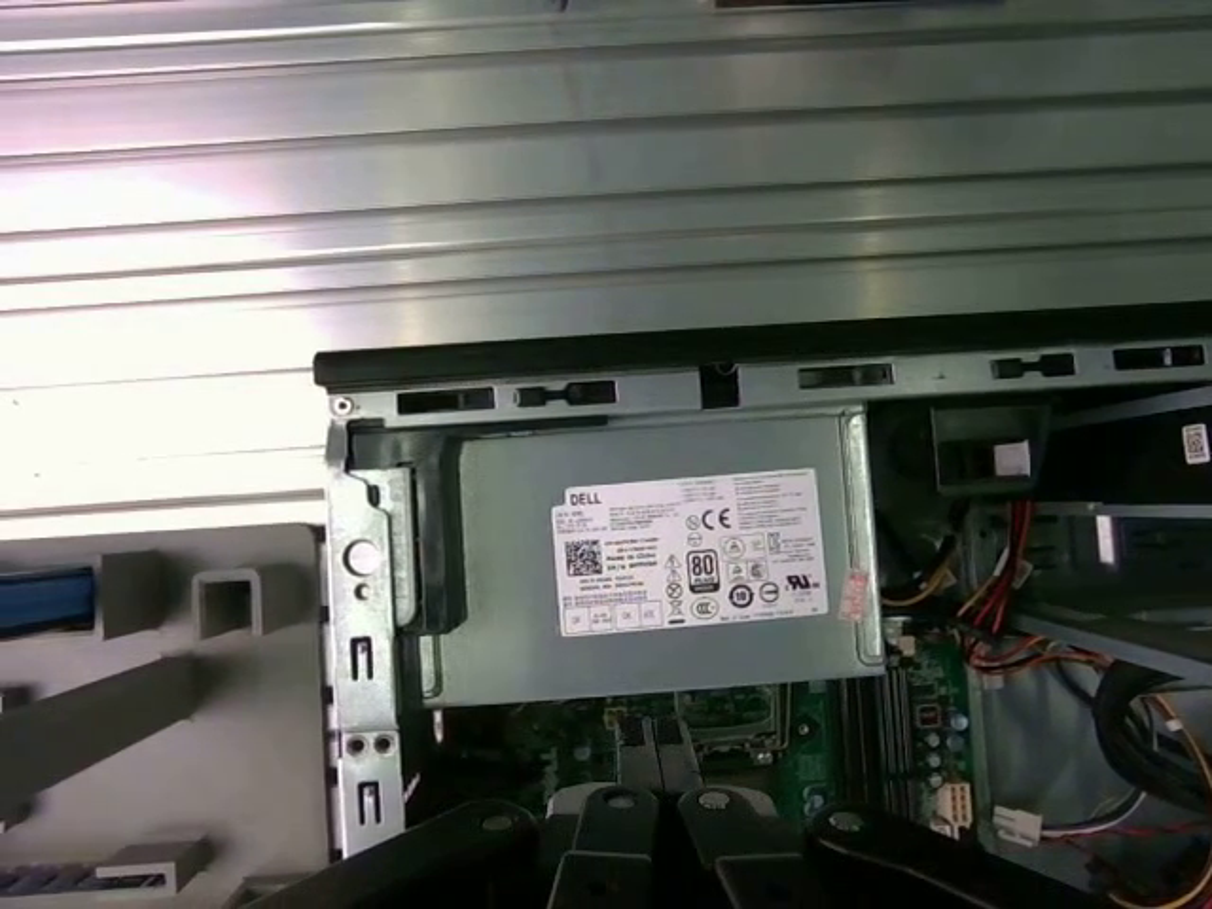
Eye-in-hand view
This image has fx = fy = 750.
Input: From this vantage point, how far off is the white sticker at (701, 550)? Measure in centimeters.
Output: 21.6
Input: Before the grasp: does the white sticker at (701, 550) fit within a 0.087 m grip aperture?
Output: Yes
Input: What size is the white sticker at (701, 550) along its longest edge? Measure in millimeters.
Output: 77
